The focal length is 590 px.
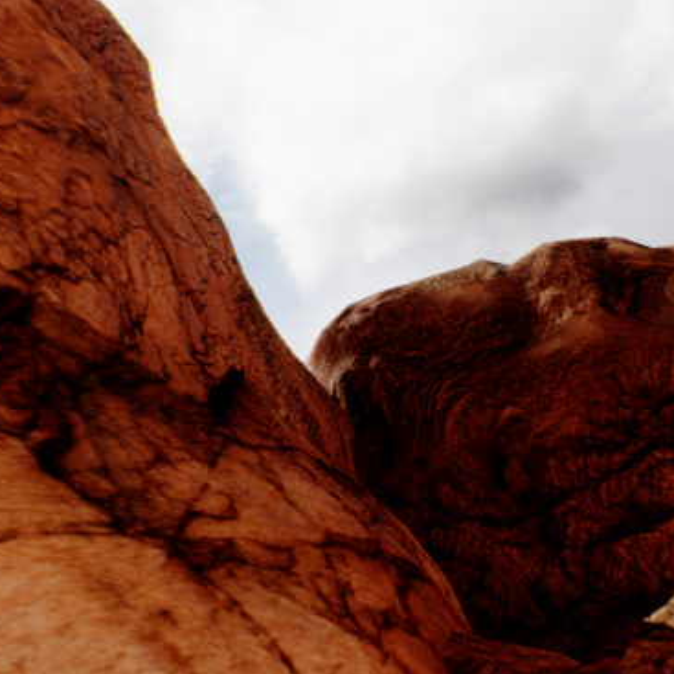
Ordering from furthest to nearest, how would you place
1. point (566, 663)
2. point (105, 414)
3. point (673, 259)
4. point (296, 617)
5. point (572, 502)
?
1. point (673, 259)
2. point (572, 502)
3. point (105, 414)
4. point (566, 663)
5. point (296, 617)

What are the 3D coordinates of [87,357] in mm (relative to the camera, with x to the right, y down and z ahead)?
(-2580, 225, 6373)

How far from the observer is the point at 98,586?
390cm

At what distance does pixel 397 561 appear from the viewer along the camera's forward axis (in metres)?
6.47

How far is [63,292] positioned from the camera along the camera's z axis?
6.48 meters

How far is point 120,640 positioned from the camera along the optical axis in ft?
11.9

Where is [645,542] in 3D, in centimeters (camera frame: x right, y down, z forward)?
(686, 458, 1240)

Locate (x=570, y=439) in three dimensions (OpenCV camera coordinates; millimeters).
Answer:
(5664, 2504, 13722)

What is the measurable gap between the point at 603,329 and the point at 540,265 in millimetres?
2995

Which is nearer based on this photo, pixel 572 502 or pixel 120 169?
pixel 120 169

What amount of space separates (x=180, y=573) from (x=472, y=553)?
1148 cm

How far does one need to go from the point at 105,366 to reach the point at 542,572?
36.9 feet

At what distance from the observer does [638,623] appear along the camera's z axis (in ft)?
35.2

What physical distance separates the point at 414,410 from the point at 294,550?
11.2 meters

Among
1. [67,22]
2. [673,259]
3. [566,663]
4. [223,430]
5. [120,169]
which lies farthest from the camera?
[673,259]

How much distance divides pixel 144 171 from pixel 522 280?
11127 millimetres

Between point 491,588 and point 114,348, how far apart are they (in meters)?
11.5

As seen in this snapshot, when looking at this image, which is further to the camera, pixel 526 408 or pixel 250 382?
pixel 526 408

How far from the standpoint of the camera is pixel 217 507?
5.33 metres

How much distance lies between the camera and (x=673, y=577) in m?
12.1

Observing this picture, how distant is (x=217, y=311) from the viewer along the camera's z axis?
10421 millimetres

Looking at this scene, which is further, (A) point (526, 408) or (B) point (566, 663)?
(A) point (526, 408)

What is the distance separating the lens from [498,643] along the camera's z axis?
5635 mm
